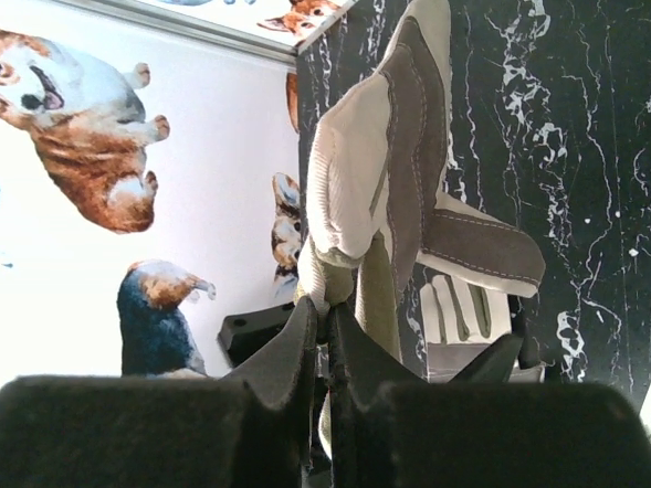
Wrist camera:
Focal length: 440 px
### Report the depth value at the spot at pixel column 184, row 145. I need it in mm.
830 mm

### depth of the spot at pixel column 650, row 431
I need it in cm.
28.9 cm

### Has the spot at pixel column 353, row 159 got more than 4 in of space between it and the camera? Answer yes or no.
Yes

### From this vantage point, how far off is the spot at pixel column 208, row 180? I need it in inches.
33.6 in

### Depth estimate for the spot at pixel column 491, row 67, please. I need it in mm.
495 mm

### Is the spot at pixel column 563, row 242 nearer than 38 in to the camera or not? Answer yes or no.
Yes

